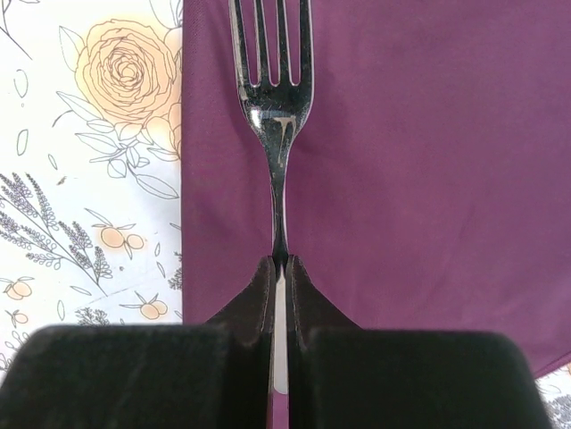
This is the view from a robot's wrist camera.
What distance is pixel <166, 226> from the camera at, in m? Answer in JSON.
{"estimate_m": 0.170}

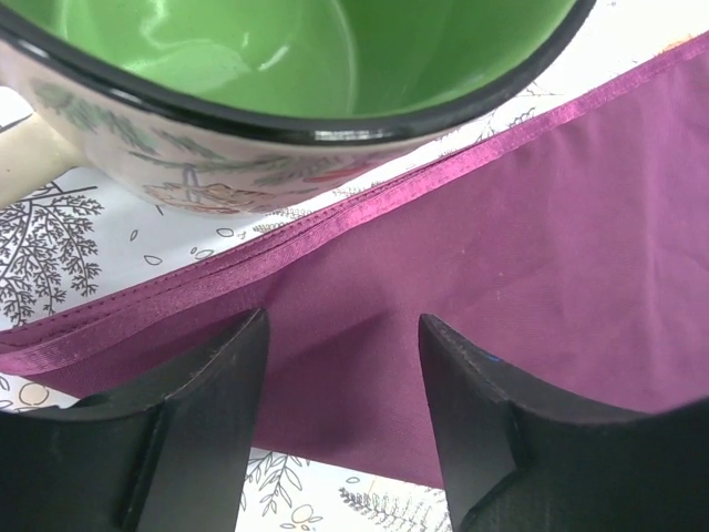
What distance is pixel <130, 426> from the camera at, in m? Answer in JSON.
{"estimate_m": 0.058}

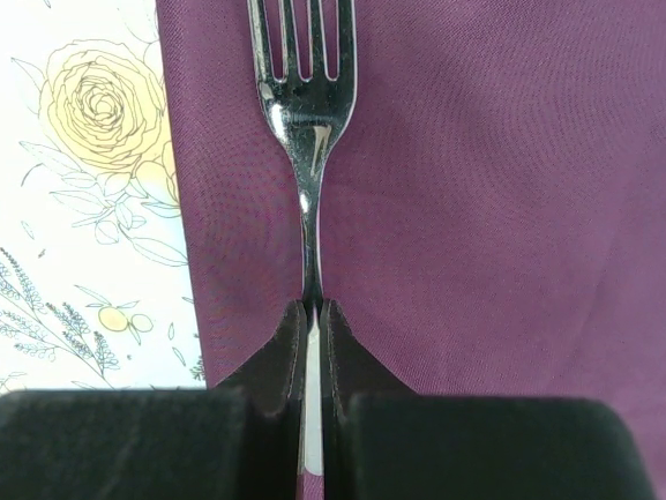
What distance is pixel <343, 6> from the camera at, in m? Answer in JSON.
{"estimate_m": 0.114}

